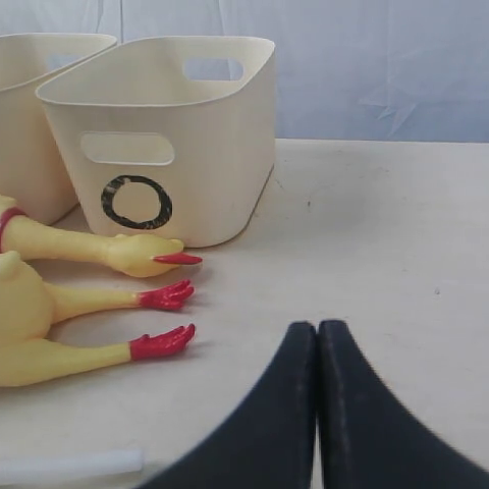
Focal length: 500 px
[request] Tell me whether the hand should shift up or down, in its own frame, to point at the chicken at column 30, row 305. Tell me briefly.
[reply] It's down in the gripper's frame.
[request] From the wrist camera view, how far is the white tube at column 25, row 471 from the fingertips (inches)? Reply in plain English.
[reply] Distance from the fingertips to the white tube at column 25, row 471: 9.7 inches.
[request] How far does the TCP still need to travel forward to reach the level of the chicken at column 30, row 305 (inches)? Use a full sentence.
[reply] Depth-wise, along the approach, the chicken at column 30, row 305 lies in front of the fingers by 8.2 inches.
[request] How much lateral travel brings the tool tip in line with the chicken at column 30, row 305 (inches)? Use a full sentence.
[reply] With respect to the gripper tips, the lateral displacement of the chicken at column 30, row 305 is 7.7 inches left.
